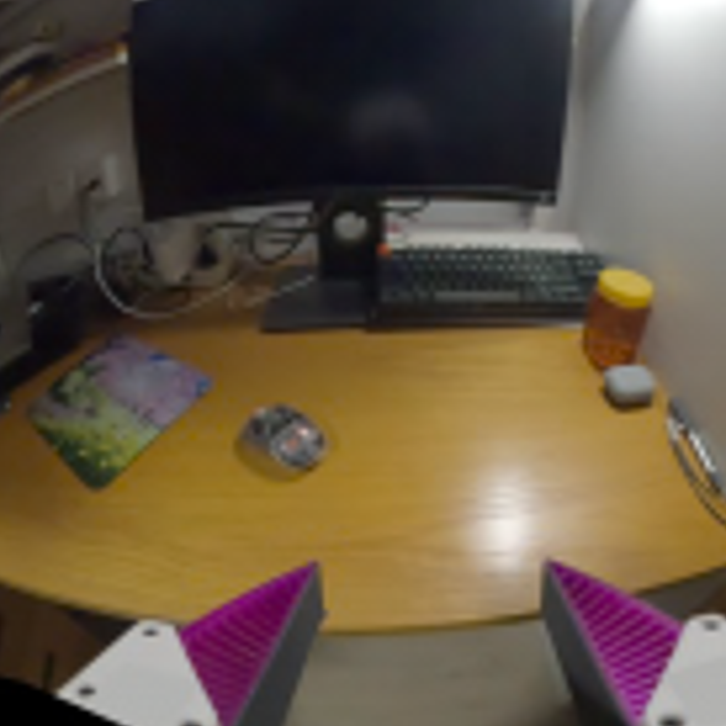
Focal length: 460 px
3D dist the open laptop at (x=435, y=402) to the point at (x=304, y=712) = No open laptop in view.
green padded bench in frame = False.
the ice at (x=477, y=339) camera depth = Not in this picture.
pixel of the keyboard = (x=479, y=278)
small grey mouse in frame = True.
